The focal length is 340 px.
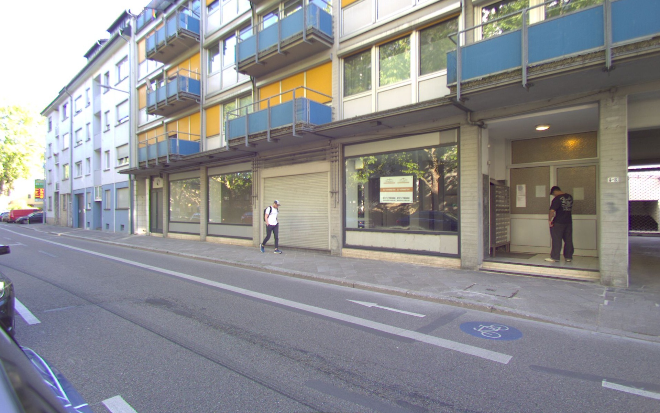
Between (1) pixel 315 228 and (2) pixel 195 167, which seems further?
(2) pixel 195 167

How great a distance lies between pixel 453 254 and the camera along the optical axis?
27.0 ft

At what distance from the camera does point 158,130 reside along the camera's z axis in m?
19.2

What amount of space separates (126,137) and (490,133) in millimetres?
21994

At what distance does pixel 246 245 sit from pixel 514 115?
10115 millimetres

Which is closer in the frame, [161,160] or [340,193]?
[340,193]

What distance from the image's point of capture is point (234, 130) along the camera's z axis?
11.7 m

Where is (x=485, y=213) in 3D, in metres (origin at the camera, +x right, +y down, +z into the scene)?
(3.70, 0.17, 7.89)

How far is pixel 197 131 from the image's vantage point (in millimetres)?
16278

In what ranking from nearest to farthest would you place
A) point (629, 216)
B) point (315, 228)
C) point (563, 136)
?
1. point (629, 216)
2. point (563, 136)
3. point (315, 228)

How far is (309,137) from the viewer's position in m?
10.4

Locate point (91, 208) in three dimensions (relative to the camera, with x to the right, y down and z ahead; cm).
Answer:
(-1879, 22, 2757)

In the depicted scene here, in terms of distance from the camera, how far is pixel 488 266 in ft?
25.8

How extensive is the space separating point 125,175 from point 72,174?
1566 centimetres

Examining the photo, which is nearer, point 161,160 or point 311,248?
point 311,248

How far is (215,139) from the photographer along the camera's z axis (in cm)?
1537

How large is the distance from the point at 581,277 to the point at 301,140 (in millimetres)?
7914

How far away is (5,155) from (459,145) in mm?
99277

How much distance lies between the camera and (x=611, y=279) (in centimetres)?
621

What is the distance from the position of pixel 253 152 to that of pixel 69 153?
94.4ft

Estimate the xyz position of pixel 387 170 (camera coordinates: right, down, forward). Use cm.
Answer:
(307, -166, 1694)

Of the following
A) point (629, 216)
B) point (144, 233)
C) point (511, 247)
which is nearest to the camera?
point (629, 216)

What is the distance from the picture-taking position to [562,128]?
857 cm
